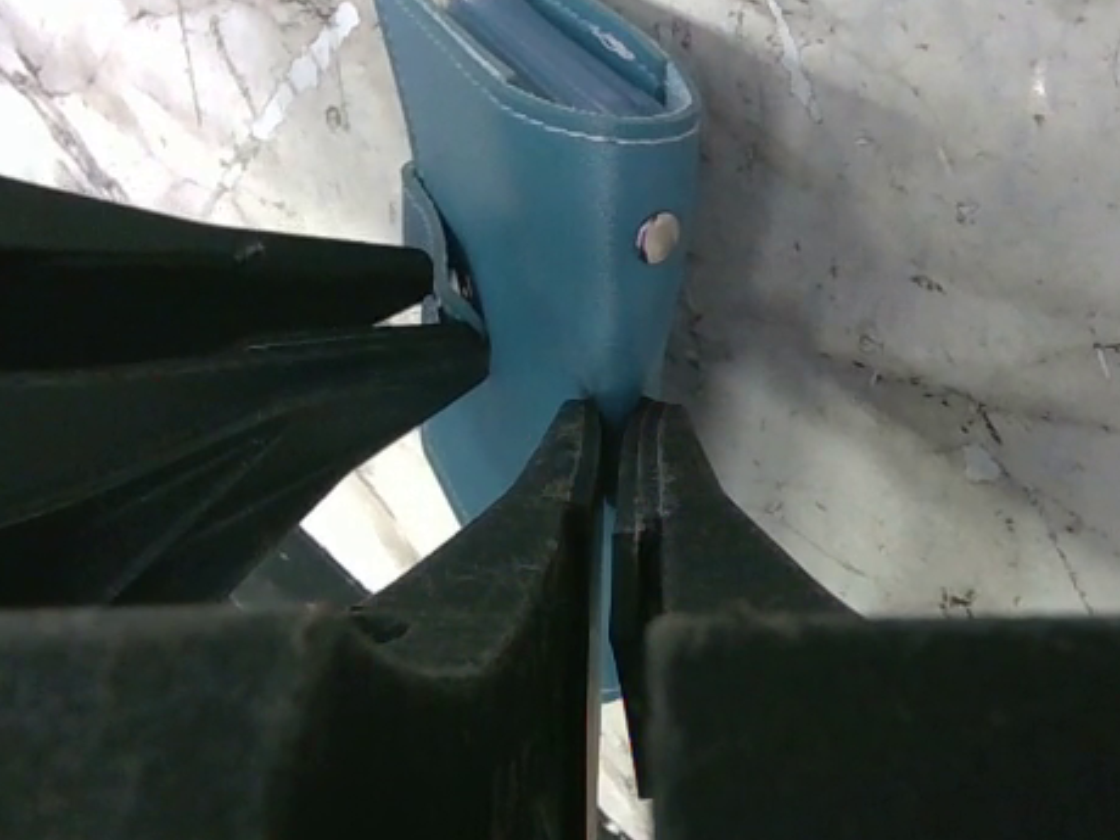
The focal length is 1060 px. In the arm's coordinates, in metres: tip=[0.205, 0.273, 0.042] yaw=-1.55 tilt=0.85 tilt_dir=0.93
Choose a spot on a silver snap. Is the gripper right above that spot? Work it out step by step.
Silver snap: pixel (663, 230)
Going straight down, the gripper lands at: (757, 350)
Error right in the picture ≈ 0.011 m (measured parallel to the ground, though from here the point appears left of the landing spot)
Error up in the picture ≈ 0.032 m
Picture right, in the arm's axes = (cos(yaw), sin(yaw)) = (cos(-1.55), sin(-1.55)) = (0.021, -1.000)
Picture up, in the arm's axes = (-sin(yaw), cos(yaw)) = (1.000, 0.021)
Move = error right * picture right + error up * picture up = 0.011 * (0.021, -1.000) + 0.032 * (1.000, 0.021) = (0.032, -0.010) m
Target = tip + move = (0.205, 0.273) + (0.032, -0.010) = (0.237, 0.263) m
Length of the move = sqrt(0.032^2 + (-0.010)^2) = 0.034 m
Lined up (within 0.02 m)? 0.034 >= 0.02, so no
